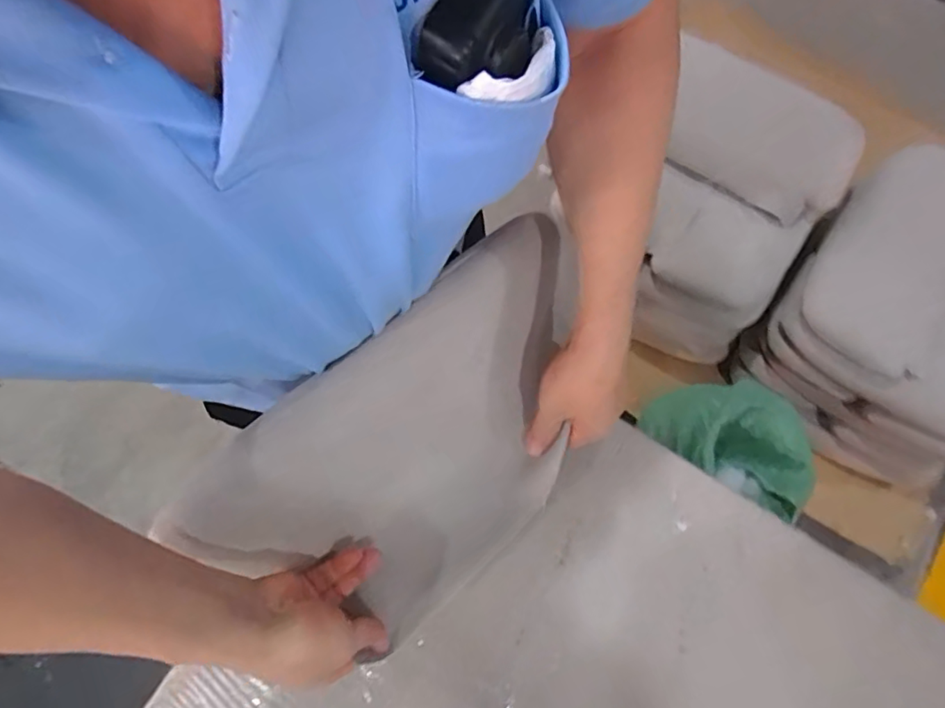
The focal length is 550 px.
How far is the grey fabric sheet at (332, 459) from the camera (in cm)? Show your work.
Opposite edges: (188, 556), (556, 227)
Actual size ~ 43.4 cm
Size in the image = sqrt((556 - 188)**2 + (556 - 227)**2) = 494 px
Depth = focal length * actual size / size in the image = 550 * 43.4 / 494 = 48.3 cm
